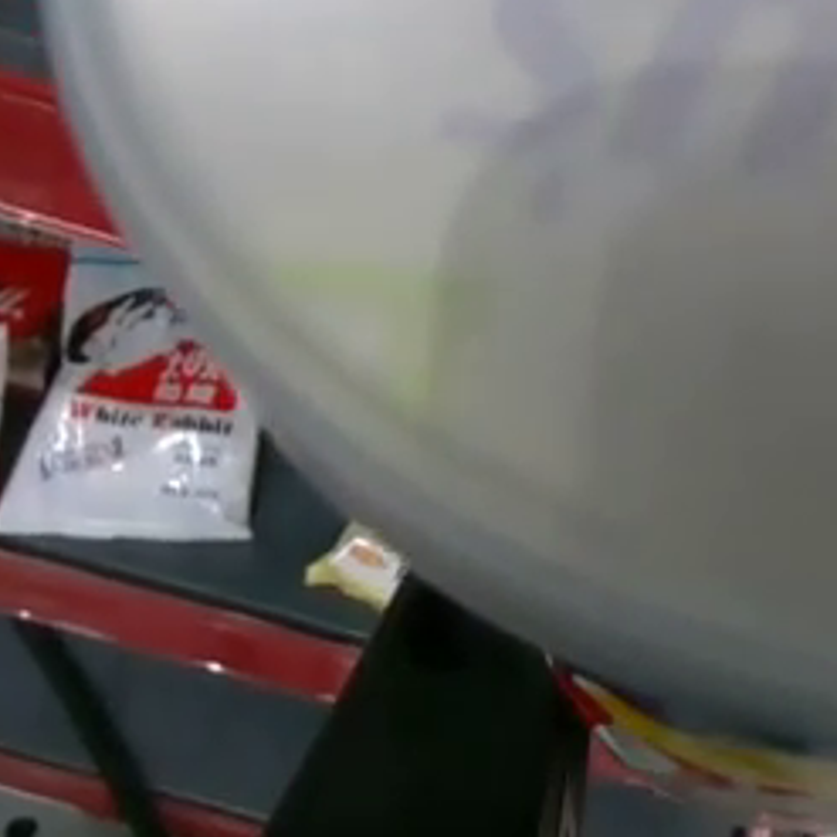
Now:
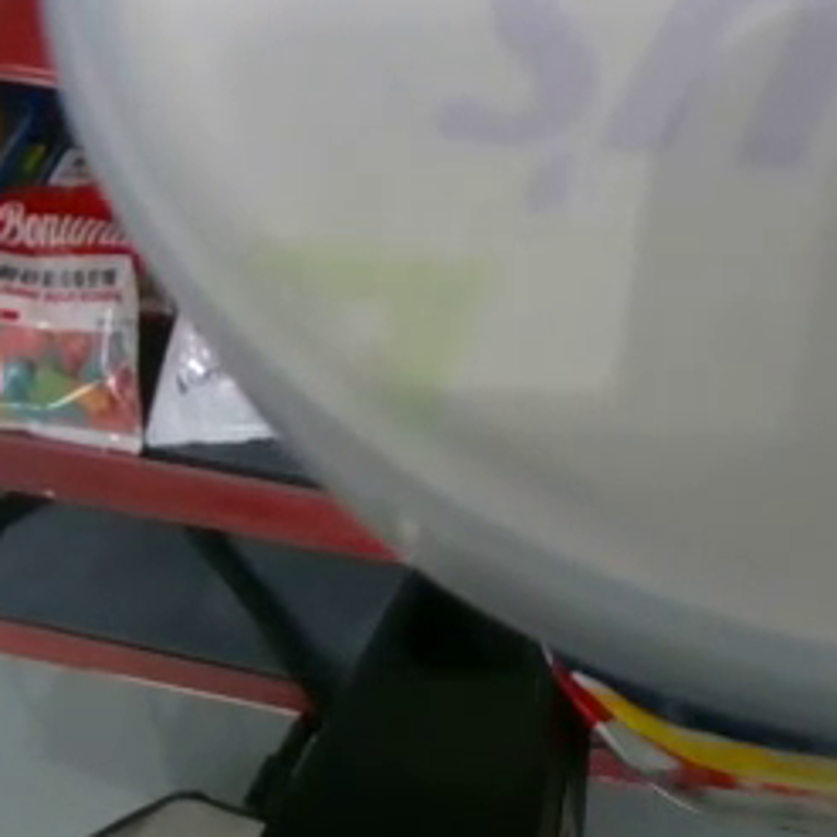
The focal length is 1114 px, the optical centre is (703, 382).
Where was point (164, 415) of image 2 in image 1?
[18, 500]
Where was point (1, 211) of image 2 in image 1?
out of view
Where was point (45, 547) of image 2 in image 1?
out of view
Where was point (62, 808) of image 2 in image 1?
out of view
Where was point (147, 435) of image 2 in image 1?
out of view
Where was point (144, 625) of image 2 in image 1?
out of view
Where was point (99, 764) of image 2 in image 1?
out of view
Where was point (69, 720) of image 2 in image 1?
out of view
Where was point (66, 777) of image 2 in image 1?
out of view
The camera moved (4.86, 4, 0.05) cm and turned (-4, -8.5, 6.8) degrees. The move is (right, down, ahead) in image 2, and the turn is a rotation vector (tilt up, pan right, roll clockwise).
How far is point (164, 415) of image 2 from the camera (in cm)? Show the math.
Match in image 1: (18, 500)
Lens distortion: small
Corrected for the turn = (18, 500) rotated by (4, 8.5, -6.8) degrees = (244, 481)
Parallax in x = 244 - 164 = 80 px
Pixels from centre = 244 - 703 = -459 px
Depth = (focal length * move right - pixels from centre * move ahead) / parallax = (1114 * 4.86 - (-459) * 0.05) / 80 = (5414.04 - (-22.95)) / 80 = 5436.99 / 80 = 68.0 cm
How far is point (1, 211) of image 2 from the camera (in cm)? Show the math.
Match in image 1: out of view, so can't triangulate
Depth by eye: about 71.4 cm
